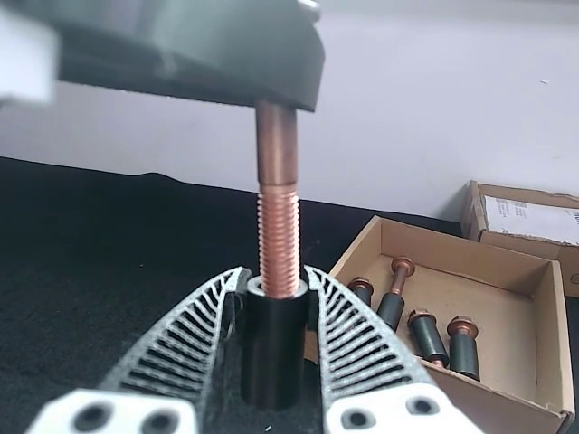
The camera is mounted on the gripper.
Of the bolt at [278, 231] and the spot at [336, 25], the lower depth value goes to the bolt at [278, 231].
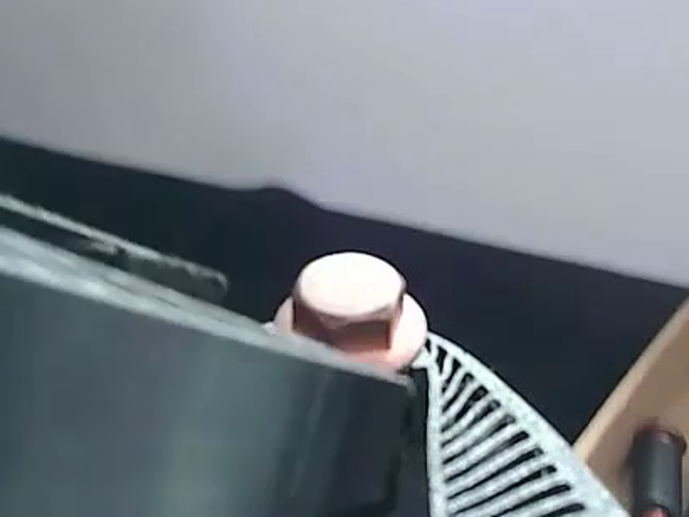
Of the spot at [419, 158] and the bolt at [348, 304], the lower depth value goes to the bolt at [348, 304].
